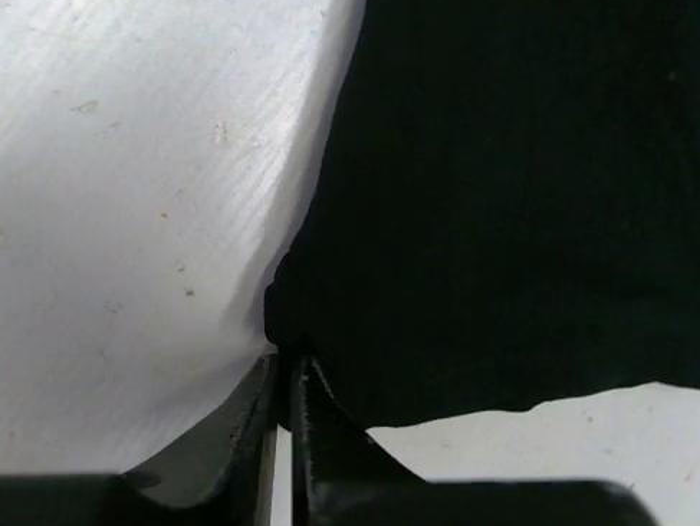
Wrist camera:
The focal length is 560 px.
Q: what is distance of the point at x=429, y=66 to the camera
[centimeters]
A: 14.7
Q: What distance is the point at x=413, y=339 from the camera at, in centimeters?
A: 16.9
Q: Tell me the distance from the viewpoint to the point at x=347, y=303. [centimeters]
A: 15.8
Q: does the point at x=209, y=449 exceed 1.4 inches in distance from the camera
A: yes
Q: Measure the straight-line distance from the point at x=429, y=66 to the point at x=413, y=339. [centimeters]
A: 7.7
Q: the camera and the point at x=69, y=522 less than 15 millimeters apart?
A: no
